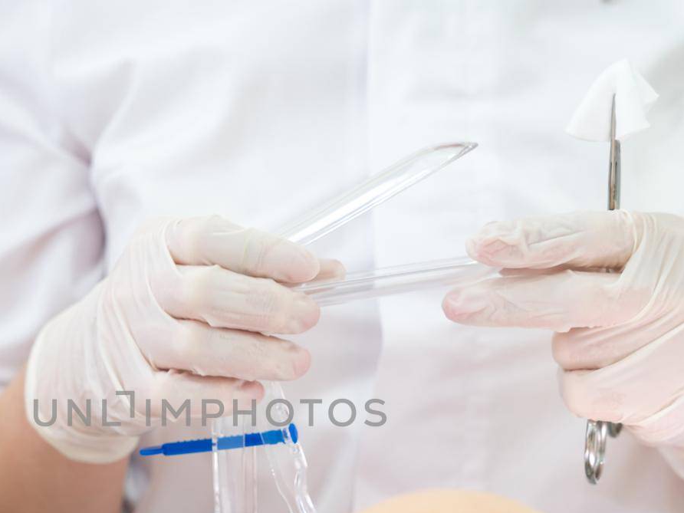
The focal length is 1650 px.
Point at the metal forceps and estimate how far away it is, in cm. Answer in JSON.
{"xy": [605, 429], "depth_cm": 88.7}
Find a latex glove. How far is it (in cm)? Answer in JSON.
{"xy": [634, 331], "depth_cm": 87.7}
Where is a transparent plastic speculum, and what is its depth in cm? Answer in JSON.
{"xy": [327, 294], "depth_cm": 89.2}
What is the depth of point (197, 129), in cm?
100.3
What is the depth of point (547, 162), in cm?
98.1
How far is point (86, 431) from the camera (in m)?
0.96
